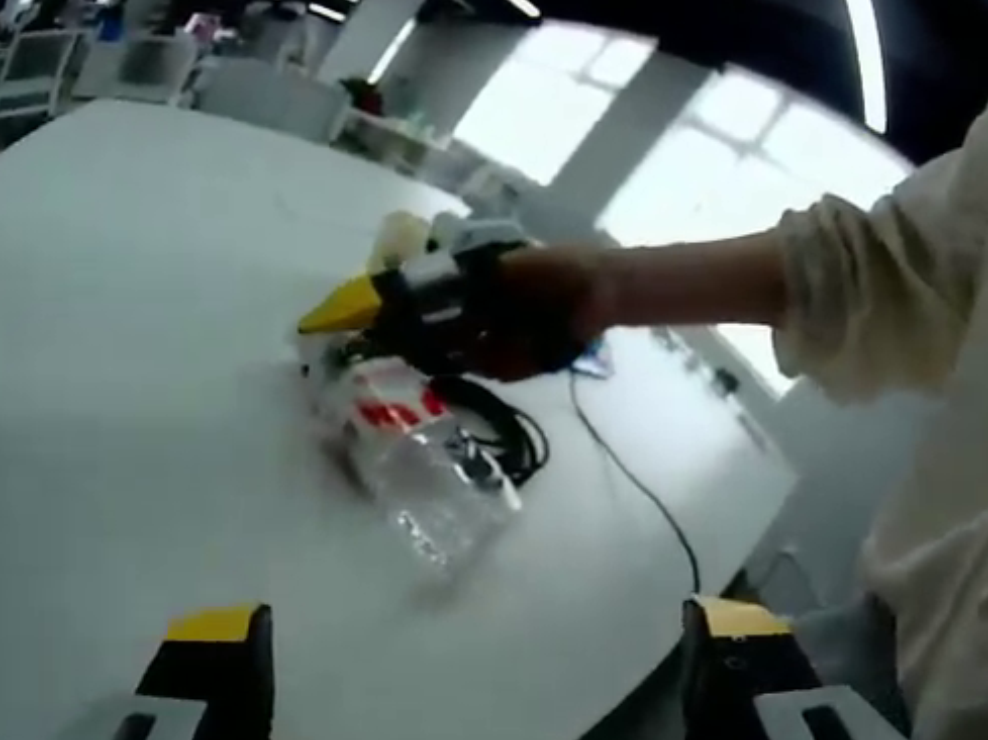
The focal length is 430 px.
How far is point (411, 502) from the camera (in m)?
0.212
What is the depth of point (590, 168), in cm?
270.0
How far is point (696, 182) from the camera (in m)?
2.142
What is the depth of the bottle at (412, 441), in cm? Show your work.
Physical size ≈ 5.6 cm
Endpoints: (364, 482), (448, 411)
Size in pixels = √((448 - 364)² + (482 - 411)²) = 110 px
Depth = focal length × physical size / size in pixels = 430 × 5.6 / 110 = 21.9 cm
